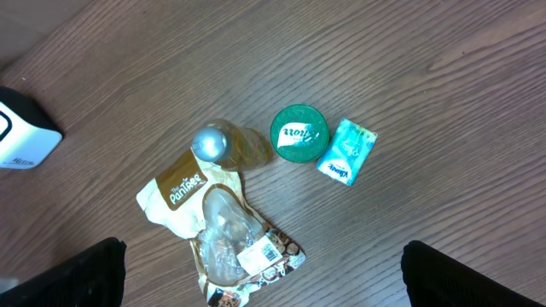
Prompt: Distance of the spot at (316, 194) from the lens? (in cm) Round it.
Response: 38 cm

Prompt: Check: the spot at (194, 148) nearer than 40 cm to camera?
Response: yes

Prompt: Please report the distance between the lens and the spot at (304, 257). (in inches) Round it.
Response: 15 in

